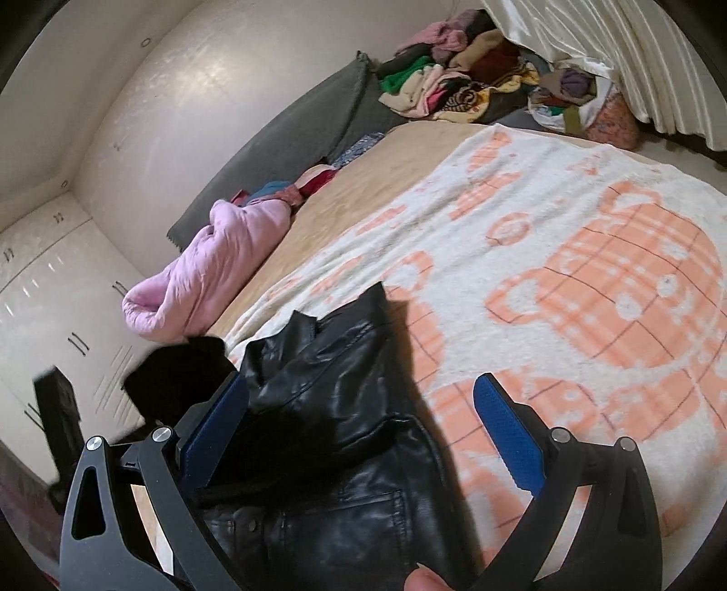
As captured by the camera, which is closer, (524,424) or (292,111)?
(524,424)

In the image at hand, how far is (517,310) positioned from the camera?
23.0 cm

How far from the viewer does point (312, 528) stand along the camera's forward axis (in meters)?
0.187

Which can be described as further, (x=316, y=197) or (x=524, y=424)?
(x=316, y=197)

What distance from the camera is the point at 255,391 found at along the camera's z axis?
15.34 inches

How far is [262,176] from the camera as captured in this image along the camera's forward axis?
71.88 inches

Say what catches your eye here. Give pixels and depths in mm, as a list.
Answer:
- white-and-peach blanket [568, 255]: 221 mm

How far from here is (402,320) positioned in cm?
33.6

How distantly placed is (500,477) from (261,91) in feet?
7.958

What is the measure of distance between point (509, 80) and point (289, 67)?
1.564m

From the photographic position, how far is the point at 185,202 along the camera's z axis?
2010 millimetres

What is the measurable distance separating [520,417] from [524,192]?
366 millimetres

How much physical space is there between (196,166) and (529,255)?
248.1cm

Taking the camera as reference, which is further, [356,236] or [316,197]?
[316,197]

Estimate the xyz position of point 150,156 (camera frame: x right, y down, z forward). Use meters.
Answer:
(-1.895, -1.271, 1.722)

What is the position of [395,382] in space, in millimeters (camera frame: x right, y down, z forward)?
(30, 75, 242)

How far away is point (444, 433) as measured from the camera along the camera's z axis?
0.200m

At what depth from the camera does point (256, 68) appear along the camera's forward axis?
4.922 ft
